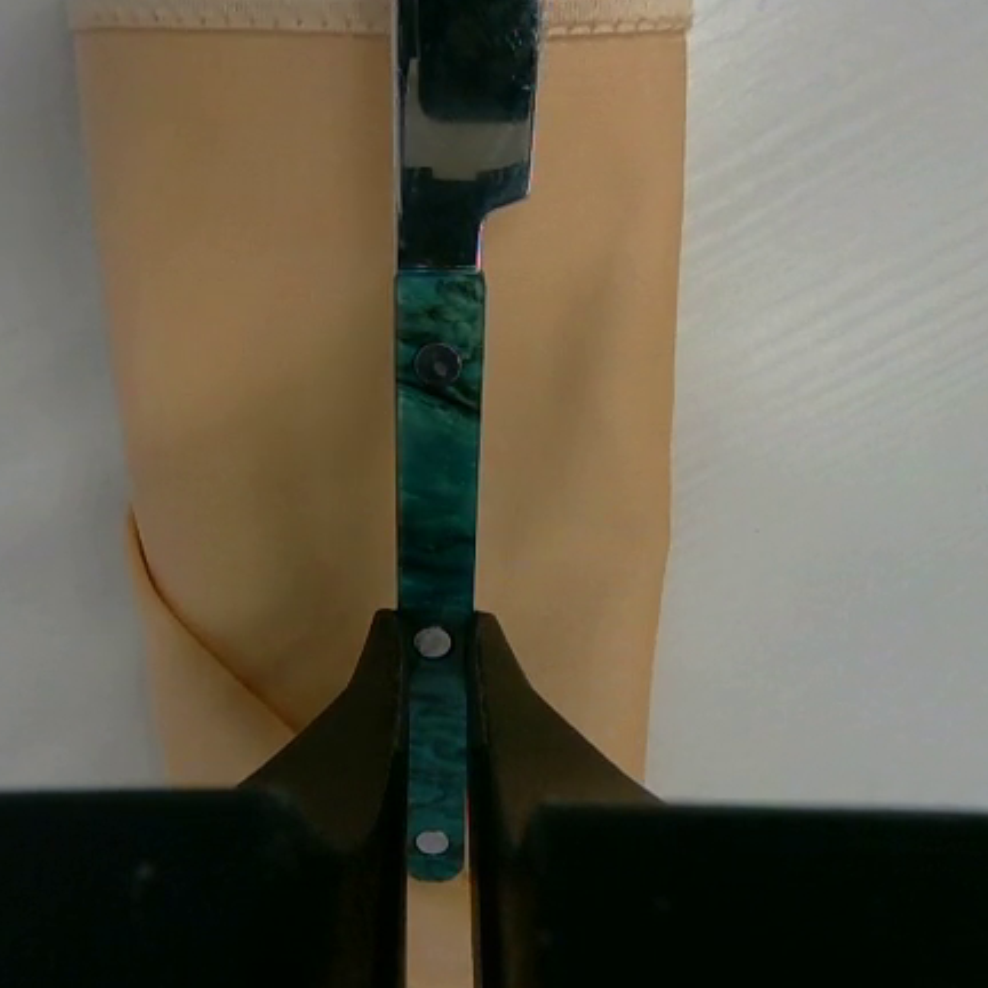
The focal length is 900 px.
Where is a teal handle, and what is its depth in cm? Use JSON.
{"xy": [440, 305], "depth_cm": 11.2}
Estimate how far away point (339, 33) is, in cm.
12.3
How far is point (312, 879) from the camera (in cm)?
4.3
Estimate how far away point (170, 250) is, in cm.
13.3
